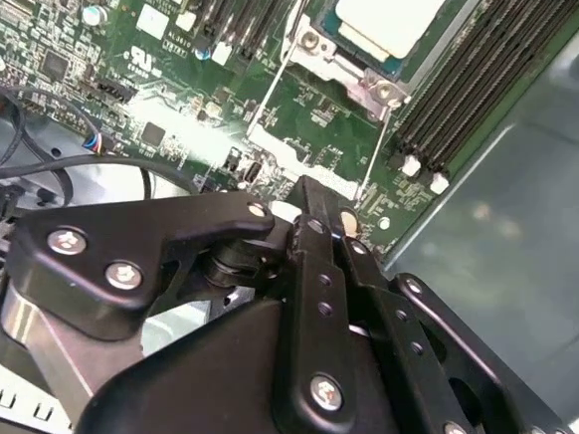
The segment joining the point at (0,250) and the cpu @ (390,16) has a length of 238 mm.
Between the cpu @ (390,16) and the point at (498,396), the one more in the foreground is the point at (498,396).
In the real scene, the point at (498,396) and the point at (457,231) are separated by 138 mm, point to point.
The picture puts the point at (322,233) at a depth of 124 mm.
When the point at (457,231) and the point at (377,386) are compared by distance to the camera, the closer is the point at (377,386).
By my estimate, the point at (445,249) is 219 mm from the camera.
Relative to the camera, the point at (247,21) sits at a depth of 197 mm.
